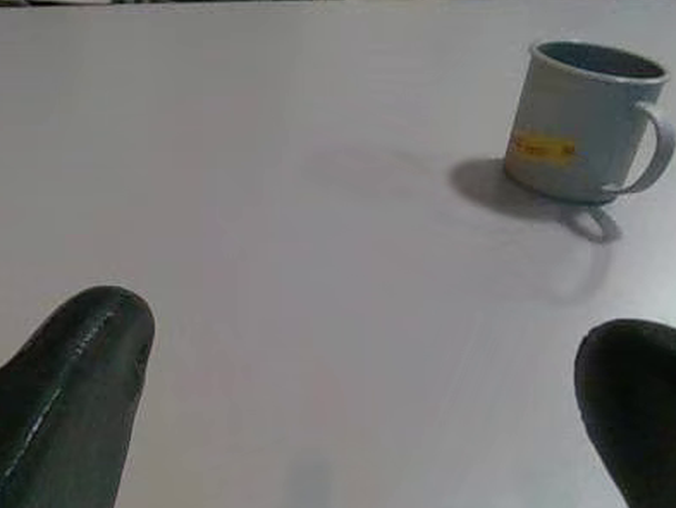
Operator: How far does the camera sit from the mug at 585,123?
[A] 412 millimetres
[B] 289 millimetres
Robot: A
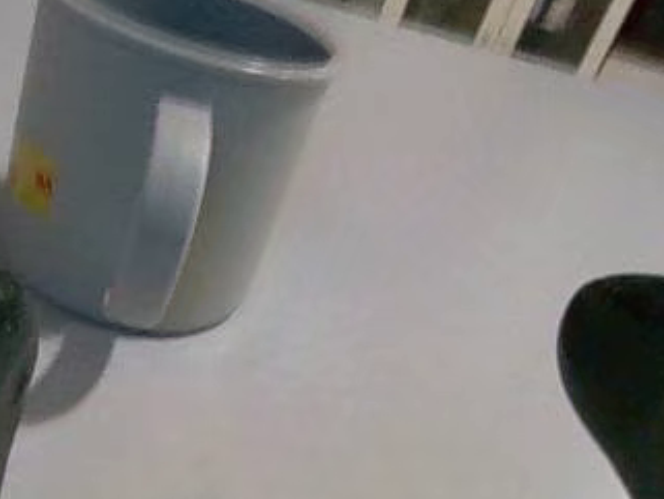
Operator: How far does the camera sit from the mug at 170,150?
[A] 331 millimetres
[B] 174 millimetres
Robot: B
